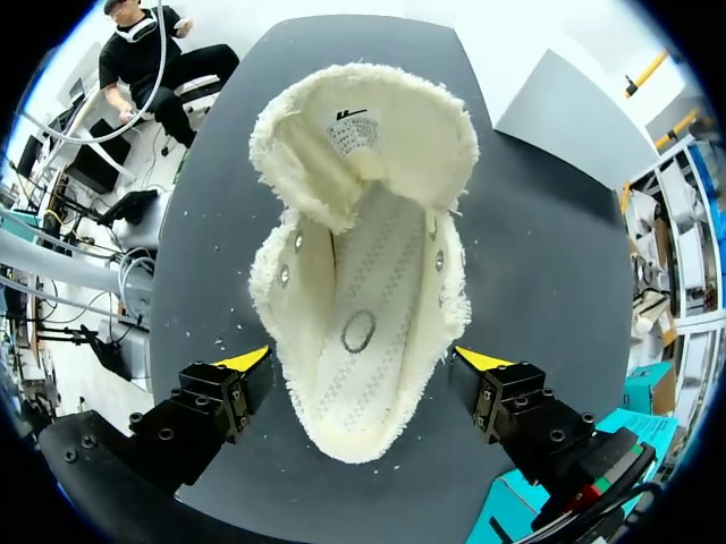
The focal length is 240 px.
Distance of the spot at pixel x=335, y=170 from the lens? (in centimetres) No need to be exact. -> ~11 cm
Give me the direct distance from the spot at pixel x=335, y=439 to the spot at pixel x=226, y=168. (in centimetres) No need to be exact. -> ~27 cm
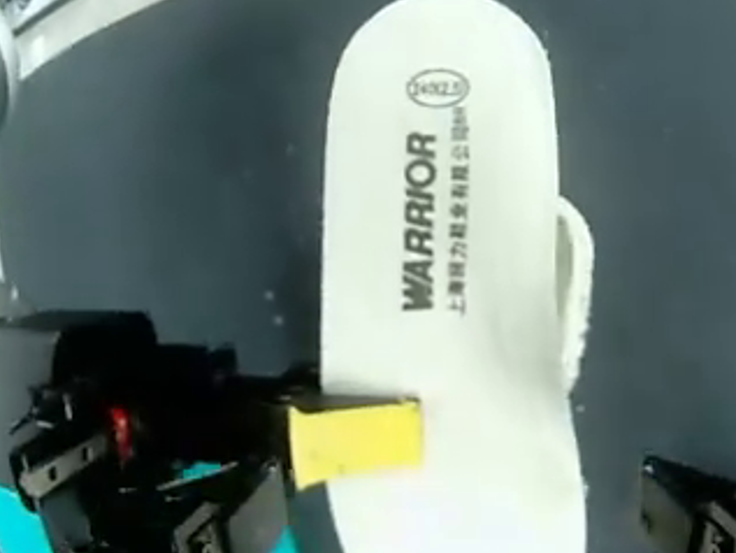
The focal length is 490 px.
Distance of the spot at pixel x=133, y=45 from the lens? (in centimetres) No need to be exact. -> ~36 cm
Give me the direct distance from the spot at pixel x=412, y=368 to the spot at pixel x=544, y=431. (in centimetres) No need to be exact. -> ~4 cm
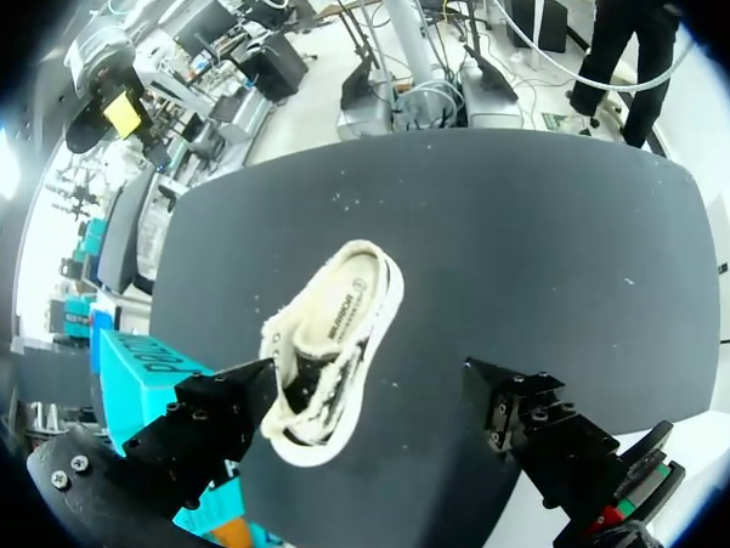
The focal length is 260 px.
Distance of the spot at pixel x=400, y=242 from the lens? (in centimetres) No need to be exact. -> ~29 cm
Give me the direct distance from the spot at pixel x=413, y=481 to the spot at pixel x=400, y=242. (in centimetres) No need to be exact. -> ~28 cm
